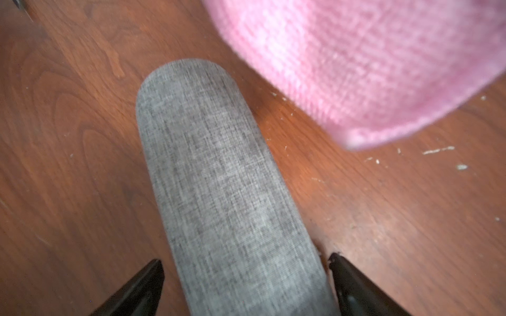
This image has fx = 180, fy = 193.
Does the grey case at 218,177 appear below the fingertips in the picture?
no

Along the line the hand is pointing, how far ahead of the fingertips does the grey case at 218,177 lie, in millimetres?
9 mm

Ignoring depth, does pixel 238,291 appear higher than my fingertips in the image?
no

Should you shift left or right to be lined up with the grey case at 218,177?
left

